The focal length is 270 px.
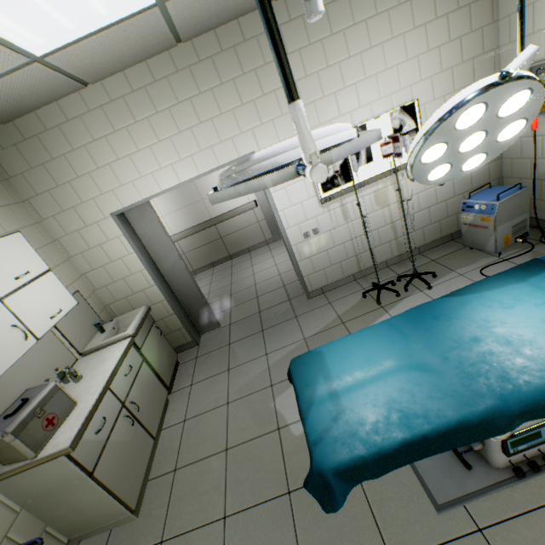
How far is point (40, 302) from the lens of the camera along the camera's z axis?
7.41 ft

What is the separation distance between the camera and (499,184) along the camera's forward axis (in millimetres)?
3721

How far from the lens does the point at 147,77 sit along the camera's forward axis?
9.14ft

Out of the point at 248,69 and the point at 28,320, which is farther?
the point at 248,69

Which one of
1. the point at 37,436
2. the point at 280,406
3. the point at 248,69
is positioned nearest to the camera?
the point at 37,436

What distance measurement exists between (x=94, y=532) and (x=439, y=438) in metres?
2.75

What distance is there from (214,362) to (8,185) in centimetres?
304

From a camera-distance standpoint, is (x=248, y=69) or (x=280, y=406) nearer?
(x=280, y=406)

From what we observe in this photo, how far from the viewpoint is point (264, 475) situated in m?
2.11

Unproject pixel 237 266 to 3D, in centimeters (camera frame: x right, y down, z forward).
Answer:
(-83, -15, 640)

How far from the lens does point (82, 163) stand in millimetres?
3002

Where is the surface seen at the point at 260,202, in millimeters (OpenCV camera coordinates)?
(-293, -1666, 6461)

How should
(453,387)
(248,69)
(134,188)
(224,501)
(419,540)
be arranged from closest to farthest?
(453,387), (419,540), (224,501), (248,69), (134,188)

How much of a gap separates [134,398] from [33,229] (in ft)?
7.19

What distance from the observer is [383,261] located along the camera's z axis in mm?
3945

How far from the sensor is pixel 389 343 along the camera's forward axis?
5.27 feet

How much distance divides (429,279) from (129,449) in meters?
3.63

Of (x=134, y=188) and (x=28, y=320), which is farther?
(x=134, y=188)

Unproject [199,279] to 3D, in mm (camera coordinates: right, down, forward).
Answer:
(-1754, 174, 6566)

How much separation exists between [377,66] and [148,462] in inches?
183

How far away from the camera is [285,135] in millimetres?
3154

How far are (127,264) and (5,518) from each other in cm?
242

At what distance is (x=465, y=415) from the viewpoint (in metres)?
1.14
